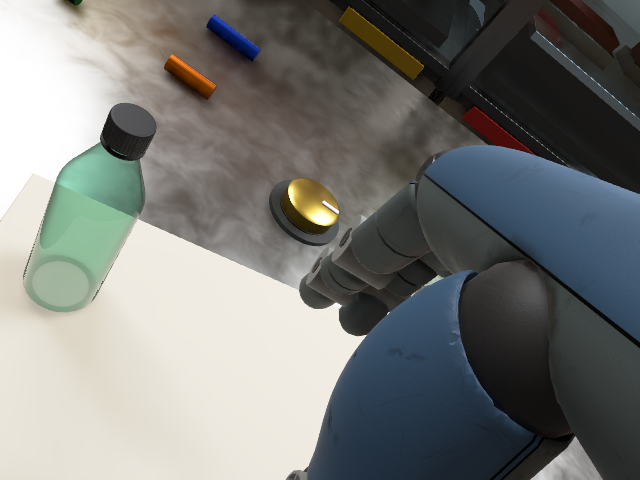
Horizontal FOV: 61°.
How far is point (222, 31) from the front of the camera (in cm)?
97.0

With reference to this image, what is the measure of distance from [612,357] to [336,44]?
4.070 feet

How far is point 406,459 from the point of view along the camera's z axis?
11.7 centimetres

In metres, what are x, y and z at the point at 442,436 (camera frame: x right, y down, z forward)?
(0.025, 0.041, 0.113)

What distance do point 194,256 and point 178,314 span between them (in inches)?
3.13

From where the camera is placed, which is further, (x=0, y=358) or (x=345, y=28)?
(x=345, y=28)

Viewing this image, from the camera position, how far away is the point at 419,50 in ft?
4.83

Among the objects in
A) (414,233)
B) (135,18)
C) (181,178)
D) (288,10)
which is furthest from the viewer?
(288,10)

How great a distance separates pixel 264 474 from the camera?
1.687ft

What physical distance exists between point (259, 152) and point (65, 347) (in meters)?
0.46

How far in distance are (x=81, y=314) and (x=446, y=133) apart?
99.1 cm

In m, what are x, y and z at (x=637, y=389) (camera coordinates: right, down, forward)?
(0.047, 0.022, 0.081)

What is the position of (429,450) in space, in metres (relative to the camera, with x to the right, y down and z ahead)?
(0.023, 0.044, 0.115)

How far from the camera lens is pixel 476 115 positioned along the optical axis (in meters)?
1.54

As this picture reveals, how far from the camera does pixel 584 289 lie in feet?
0.32

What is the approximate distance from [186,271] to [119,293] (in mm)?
81

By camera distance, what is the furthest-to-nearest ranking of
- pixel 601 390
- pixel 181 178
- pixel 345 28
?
pixel 345 28 → pixel 181 178 → pixel 601 390

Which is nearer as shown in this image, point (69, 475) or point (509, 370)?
point (509, 370)

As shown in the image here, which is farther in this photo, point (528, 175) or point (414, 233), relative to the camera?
point (414, 233)

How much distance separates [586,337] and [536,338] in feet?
0.04

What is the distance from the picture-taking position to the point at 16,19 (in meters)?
0.74

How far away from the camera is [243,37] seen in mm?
980

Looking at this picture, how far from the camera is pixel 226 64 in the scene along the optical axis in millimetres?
952
